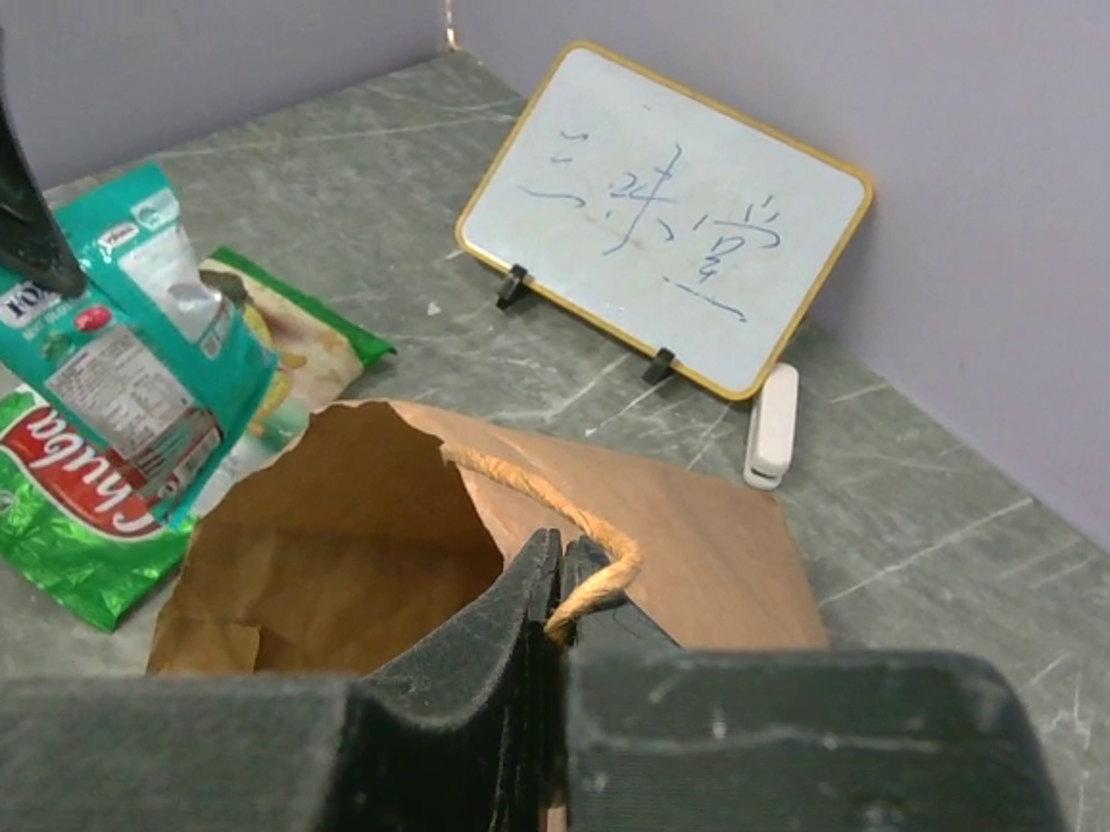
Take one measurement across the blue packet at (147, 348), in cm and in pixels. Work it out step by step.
Physical span ≈ 10.6 cm
Edge pixels: (54, 405), (226, 300)
Span in pixels = √((226 − 54)² + (405 − 300)²) = 202 px
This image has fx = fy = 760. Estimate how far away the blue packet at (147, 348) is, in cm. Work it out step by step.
Depth = focal length × physical span ÷ span in pixels = 760 × 10.6 ÷ 202 = 39.9 cm
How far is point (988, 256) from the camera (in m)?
0.558
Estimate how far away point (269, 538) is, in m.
0.363
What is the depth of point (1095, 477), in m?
0.579
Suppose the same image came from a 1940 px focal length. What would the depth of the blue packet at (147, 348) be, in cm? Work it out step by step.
Depth = focal length × physical span ÷ span in pixels = 1940 × 10.6 ÷ 202 = 101.8 cm
